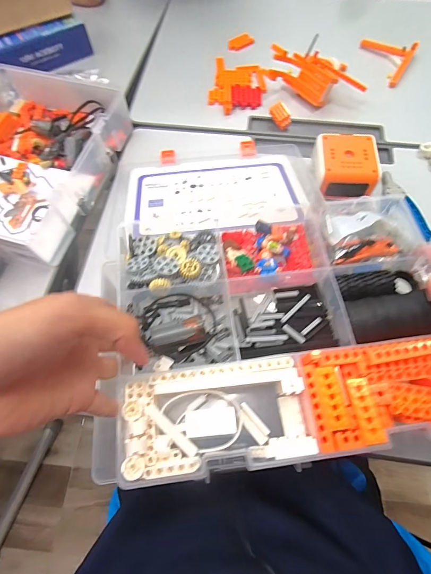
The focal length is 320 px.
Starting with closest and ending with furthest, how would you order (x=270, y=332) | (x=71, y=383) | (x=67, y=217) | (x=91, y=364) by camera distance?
(x=71, y=383)
(x=91, y=364)
(x=270, y=332)
(x=67, y=217)

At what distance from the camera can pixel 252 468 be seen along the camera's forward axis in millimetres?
231

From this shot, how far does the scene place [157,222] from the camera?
0.447m

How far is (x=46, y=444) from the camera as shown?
0.870 metres

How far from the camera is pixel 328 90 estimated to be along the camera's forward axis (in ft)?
1.859

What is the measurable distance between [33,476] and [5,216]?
0.724m

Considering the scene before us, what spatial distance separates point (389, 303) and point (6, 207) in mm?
545

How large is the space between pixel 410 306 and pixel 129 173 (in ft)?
1.469

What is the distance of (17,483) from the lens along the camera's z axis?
832 millimetres

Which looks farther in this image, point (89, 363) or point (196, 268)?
point (196, 268)

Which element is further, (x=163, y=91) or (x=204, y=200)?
(x=163, y=91)

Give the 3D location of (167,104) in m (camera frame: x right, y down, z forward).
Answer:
(-0.091, -0.346, 0.605)

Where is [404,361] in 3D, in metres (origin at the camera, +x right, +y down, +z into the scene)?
(0.159, 0.062, 0.268)

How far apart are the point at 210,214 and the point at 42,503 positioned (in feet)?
2.926

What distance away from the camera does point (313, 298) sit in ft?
1.062

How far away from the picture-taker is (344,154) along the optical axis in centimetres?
47.3

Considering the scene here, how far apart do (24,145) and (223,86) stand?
37.4 centimetres

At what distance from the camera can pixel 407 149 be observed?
1.798 feet

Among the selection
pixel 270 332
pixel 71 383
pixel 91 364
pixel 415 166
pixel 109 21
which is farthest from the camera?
pixel 109 21

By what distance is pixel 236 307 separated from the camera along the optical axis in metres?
0.319

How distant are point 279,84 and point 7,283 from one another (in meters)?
0.594

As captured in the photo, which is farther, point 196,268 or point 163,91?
point 163,91

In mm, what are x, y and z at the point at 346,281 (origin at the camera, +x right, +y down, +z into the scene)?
(124, -5, 302)
